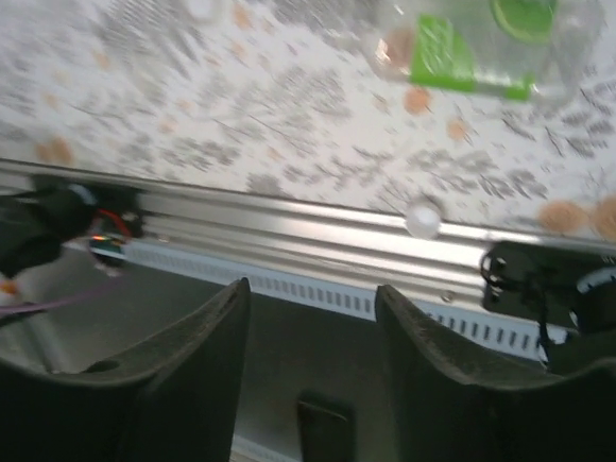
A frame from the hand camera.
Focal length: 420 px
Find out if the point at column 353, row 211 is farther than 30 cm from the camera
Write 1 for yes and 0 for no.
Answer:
1
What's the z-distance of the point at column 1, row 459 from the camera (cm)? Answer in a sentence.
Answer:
Looking through the camera, the point at column 1, row 459 is about 3.7 cm away.
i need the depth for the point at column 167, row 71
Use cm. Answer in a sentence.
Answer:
In this image, the depth of the point at column 167, row 71 is roughly 41.4 cm.
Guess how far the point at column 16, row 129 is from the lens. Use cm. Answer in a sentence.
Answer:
From the lens, the point at column 16, row 129 is about 56.7 cm away.
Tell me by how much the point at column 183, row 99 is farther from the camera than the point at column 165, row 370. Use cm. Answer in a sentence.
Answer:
The offset in depth of the point at column 183, row 99 relative to the point at column 165, row 370 is 35.1 cm.
